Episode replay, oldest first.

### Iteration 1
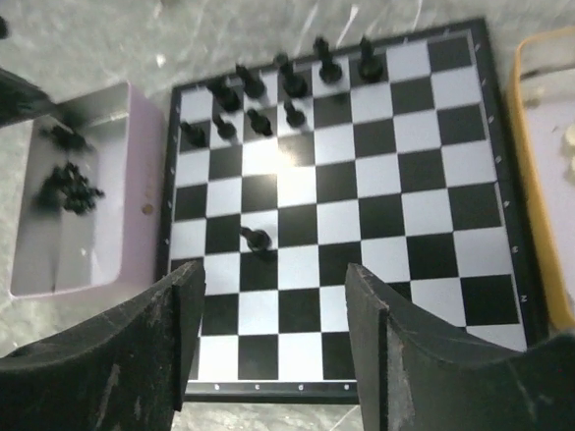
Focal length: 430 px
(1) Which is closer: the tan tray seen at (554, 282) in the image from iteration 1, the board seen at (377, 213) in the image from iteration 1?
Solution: tan tray

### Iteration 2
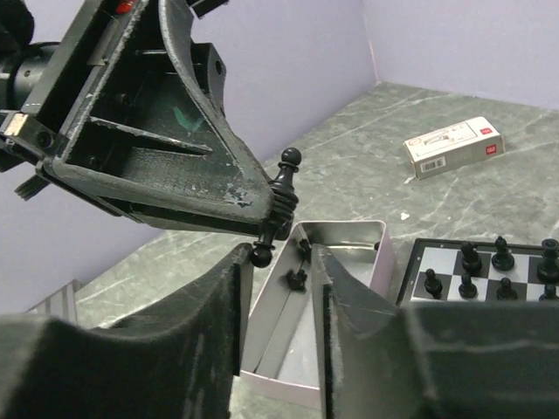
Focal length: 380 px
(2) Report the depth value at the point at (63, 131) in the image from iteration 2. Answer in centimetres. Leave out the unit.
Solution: 14.6
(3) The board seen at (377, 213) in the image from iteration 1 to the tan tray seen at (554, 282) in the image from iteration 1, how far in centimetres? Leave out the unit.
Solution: 11.8
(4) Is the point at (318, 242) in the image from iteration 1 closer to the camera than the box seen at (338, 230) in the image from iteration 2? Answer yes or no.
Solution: Yes
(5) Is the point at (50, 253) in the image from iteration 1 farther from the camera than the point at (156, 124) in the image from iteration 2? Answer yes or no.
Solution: Yes
